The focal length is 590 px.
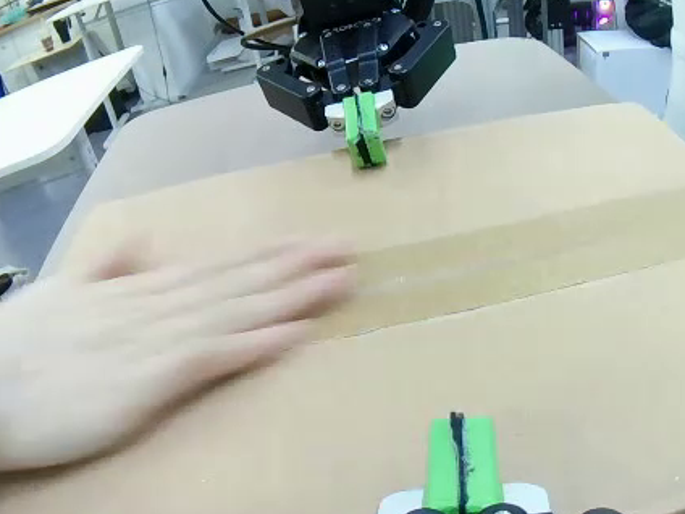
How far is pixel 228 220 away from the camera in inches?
11.70

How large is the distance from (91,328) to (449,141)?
21.2cm

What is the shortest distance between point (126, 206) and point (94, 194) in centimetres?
32.9

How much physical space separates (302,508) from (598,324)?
0.119m

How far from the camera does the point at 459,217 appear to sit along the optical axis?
26.1cm

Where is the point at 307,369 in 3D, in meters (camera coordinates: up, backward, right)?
(-0.040, -0.206, -0.013)

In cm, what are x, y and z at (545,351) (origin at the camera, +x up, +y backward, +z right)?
(-3.2, -18.9, 6.9)

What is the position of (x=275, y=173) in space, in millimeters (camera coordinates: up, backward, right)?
(47, -328, -38)

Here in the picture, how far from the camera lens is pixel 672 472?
0.142m

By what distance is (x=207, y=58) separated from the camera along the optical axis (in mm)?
3660

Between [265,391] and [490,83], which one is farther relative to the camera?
[490,83]

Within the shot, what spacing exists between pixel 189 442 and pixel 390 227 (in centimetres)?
13.1

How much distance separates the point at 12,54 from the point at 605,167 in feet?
13.934

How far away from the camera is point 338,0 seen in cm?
35.1

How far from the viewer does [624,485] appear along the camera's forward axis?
14.3cm

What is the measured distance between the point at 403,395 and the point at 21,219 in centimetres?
308.1

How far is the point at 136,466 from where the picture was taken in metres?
0.184

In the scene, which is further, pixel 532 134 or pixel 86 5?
pixel 86 5

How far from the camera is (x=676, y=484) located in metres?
0.139

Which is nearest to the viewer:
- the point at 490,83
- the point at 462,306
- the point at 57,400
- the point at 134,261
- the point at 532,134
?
the point at 57,400

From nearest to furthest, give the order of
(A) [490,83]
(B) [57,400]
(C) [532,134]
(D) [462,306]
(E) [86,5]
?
1. (B) [57,400]
2. (D) [462,306]
3. (C) [532,134]
4. (A) [490,83]
5. (E) [86,5]

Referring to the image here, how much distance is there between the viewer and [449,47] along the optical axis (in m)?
0.342

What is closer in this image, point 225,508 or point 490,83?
point 225,508
